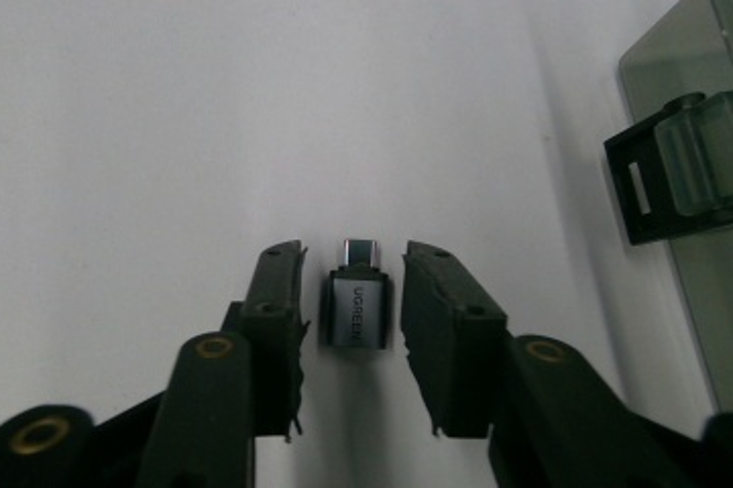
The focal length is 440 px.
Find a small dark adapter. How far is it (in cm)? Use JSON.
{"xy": [359, 283], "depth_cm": 10.7}
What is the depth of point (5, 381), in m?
0.114
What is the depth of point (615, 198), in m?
0.114
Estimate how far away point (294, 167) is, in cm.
12.0
